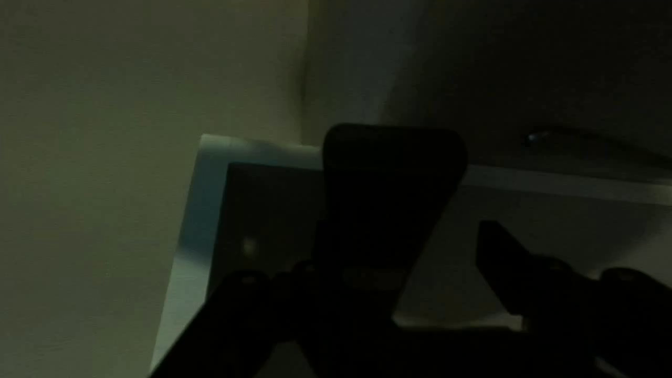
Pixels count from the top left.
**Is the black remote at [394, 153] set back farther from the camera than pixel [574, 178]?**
no

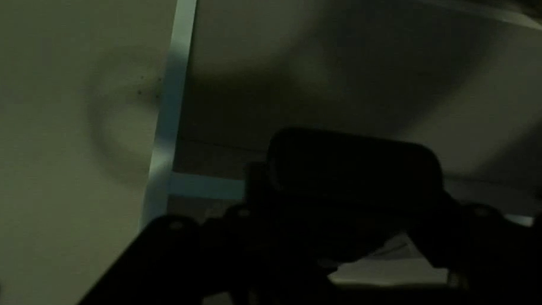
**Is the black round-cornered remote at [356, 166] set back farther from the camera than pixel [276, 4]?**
no

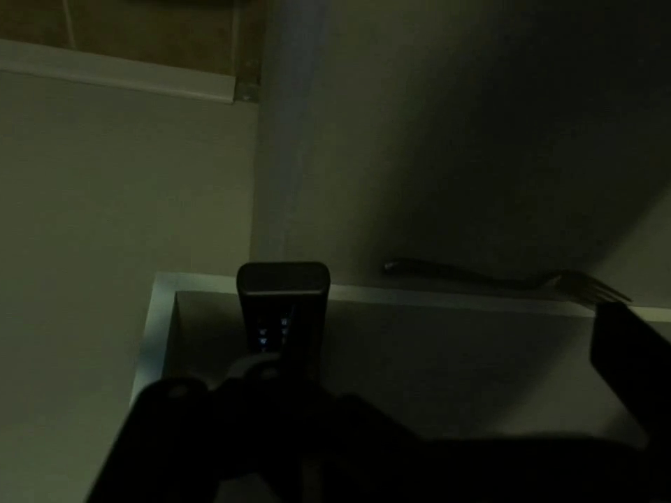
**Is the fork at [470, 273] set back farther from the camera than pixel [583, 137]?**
yes

